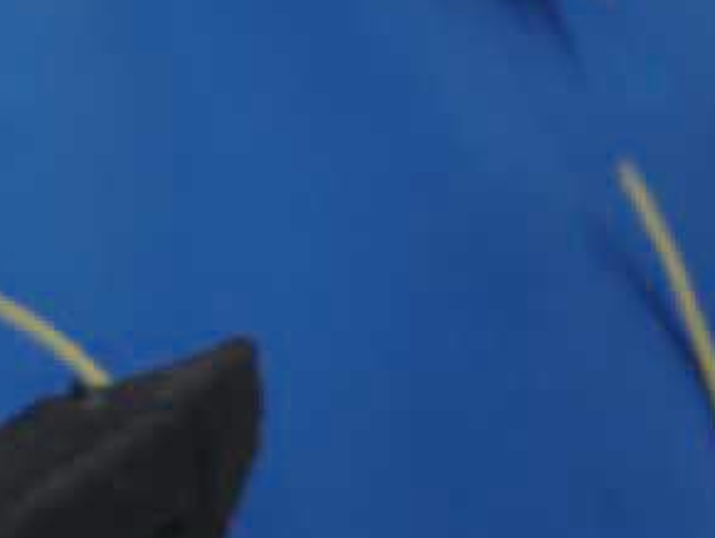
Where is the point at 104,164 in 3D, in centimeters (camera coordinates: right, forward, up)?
(-5.2, 33.4, 2.2)

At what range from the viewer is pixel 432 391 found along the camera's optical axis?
30.0cm

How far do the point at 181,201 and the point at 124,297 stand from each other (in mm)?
25

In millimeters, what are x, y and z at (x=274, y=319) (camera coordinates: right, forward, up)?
(-16, 310, -10)

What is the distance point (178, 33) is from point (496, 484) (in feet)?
0.427

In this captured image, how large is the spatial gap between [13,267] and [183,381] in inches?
7.48

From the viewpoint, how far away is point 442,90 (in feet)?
1.129

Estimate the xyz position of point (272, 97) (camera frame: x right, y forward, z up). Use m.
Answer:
(-0.018, 0.343, 0.037)

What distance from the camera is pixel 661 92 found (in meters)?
0.345

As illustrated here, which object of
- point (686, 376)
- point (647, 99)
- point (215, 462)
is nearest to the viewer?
point (215, 462)

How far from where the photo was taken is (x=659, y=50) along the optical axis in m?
0.352

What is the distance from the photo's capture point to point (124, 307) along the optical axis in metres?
0.313

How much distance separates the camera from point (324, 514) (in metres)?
0.286

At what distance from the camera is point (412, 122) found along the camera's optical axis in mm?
339

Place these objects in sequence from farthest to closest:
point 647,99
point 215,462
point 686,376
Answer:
point 647,99 → point 686,376 → point 215,462

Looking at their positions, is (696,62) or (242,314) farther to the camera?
(696,62)

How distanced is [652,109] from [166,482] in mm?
235

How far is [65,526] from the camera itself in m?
0.105

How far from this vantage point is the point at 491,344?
0.306 metres

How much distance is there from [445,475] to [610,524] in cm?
3.2

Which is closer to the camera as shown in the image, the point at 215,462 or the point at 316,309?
the point at 215,462

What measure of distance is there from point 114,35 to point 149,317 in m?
0.075
